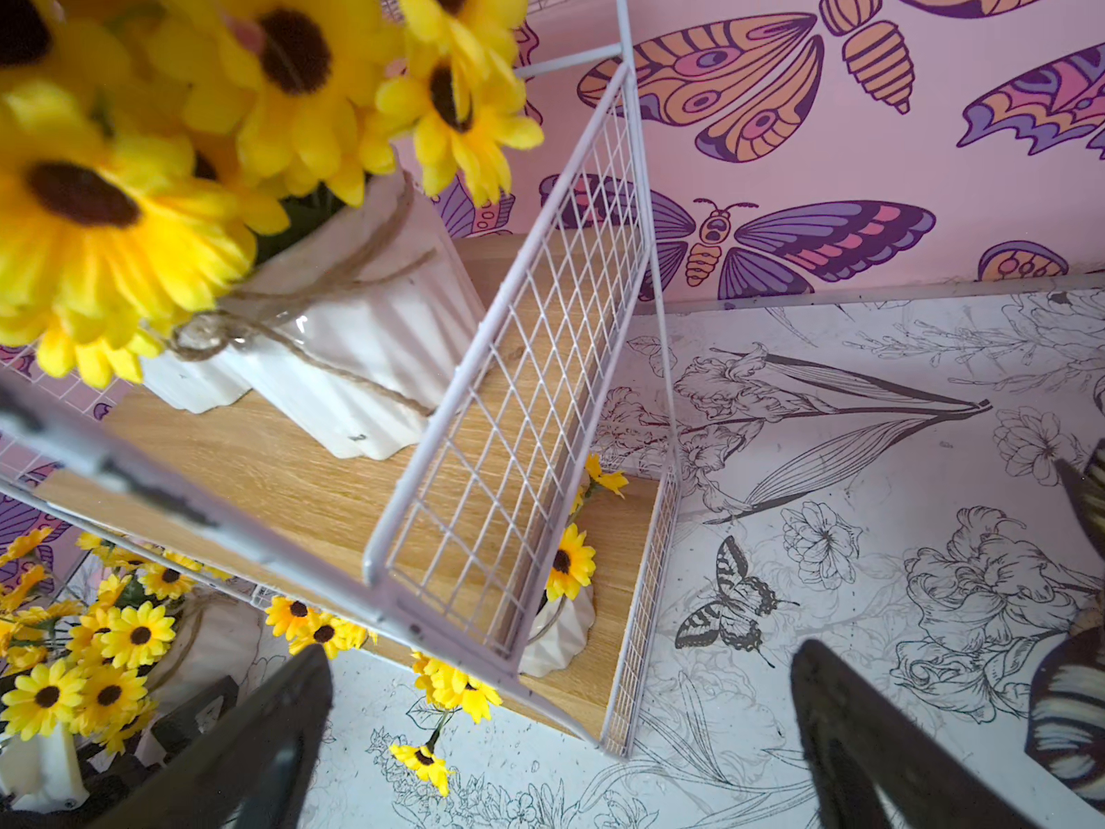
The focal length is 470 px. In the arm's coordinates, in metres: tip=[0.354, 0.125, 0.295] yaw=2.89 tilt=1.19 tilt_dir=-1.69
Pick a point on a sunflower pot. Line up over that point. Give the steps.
Sunflower pot: at (564, 621)
Going straight down, the gripper lands at: (690, 785)
Gap right in the picture ≈ -0.063 m
Gap up in the picture ≈ 0.078 m
Picture right, in the arm's axes = (cos(yaw), sin(yaw)) = (cos(2.89), sin(2.89)) = (-0.969, 0.249)
Picture up, in the arm's axes = (-sin(yaw), cos(yaw)) = (-0.249, -0.969)
Move = gap right · picture right + gap up · picture up = -0.063 · (-0.969, 0.249) + 0.078 · (-0.249, -0.969) = (0.042, -0.091) m
Goal = tip + move = (0.354, 0.125) + (0.042, -0.091) = (0.396, 0.034) m
Length of the move = √(0.042² + (-0.091)²) = 0.100 m
Lined up before moving (within 0.02 m)? 0.100 ≥ 0.02, so no
